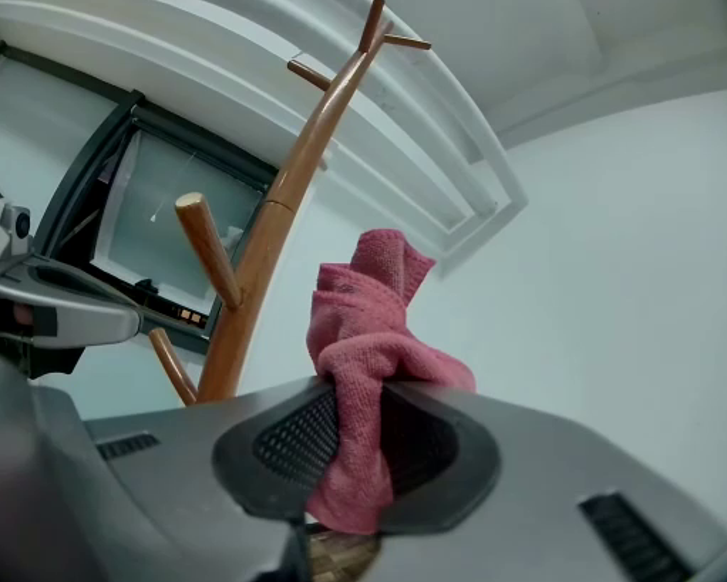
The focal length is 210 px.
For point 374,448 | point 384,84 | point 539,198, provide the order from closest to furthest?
1. point 374,448
2. point 384,84
3. point 539,198

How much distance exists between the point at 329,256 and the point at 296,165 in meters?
0.725

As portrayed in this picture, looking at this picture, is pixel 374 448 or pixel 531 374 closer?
pixel 374 448

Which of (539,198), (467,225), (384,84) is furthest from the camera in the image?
(467,225)

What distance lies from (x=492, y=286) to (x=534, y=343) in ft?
1.175

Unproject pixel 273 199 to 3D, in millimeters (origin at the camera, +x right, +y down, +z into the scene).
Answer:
(-73, -73, 155)

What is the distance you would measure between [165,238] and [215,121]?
2.034 feet

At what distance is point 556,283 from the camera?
738mm

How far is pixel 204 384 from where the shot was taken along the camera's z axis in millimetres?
147

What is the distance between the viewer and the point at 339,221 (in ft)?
2.996

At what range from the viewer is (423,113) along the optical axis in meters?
0.703

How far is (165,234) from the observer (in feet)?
2.695

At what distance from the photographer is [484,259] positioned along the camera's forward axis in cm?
110.6

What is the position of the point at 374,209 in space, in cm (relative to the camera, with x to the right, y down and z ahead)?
(5.8, -40.9, 103.1)

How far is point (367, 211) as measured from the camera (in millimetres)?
1005

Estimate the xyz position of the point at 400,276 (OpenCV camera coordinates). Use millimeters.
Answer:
(19, -7, 110)

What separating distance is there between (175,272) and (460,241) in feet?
5.408

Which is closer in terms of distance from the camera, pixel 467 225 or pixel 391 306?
pixel 391 306

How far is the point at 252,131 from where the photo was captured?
2.380 ft

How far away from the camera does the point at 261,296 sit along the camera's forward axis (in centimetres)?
15.7

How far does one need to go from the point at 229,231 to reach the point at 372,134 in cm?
85.5

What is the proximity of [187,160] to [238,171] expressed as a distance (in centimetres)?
29.8

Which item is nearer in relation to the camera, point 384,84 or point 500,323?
point 384,84
